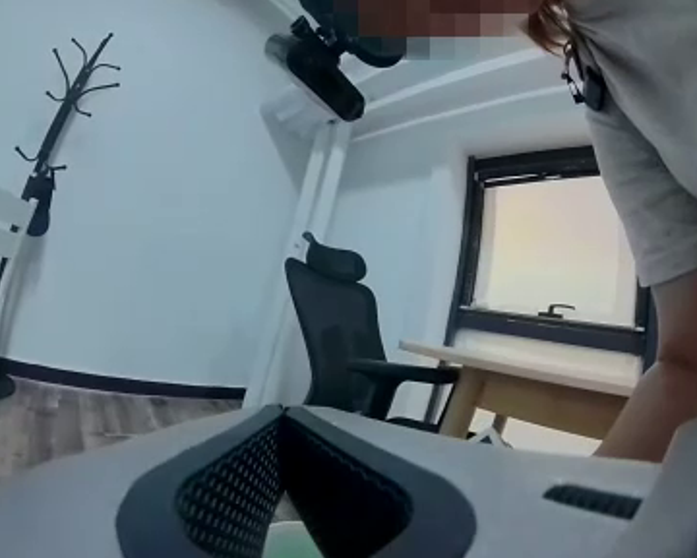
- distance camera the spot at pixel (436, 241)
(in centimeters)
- 139.6 centimeters, roughly.
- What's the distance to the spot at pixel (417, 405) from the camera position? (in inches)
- It's 54.5 inches away.
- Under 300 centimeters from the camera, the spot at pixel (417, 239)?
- yep
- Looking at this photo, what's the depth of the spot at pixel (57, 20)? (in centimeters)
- 71.9 centimeters, roughly.
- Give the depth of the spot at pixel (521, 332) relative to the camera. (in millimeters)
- Depth: 1329 millimeters.
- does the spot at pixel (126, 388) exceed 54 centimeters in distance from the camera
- yep
